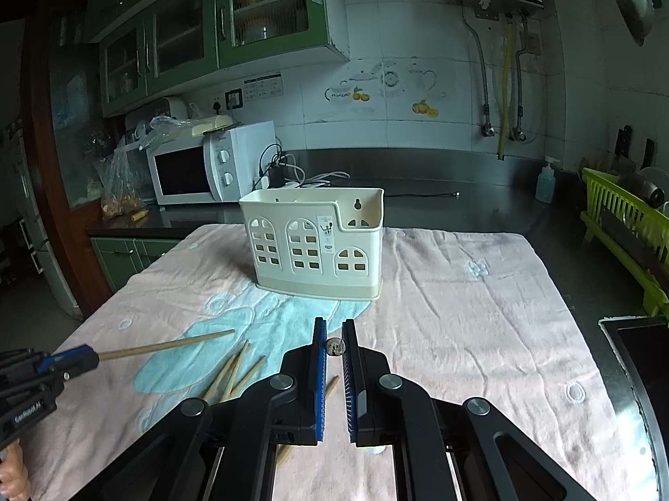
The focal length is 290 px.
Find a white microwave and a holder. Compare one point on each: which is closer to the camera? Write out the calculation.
White microwave: pixel (213, 167), depth ≈ 83.1 cm
Holder: pixel (315, 244), depth ≈ 36.9 cm
Compare the depths: 36.9 < 83.1
Answer: holder
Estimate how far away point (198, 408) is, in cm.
6.3
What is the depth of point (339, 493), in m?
0.170
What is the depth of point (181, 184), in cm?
92.5
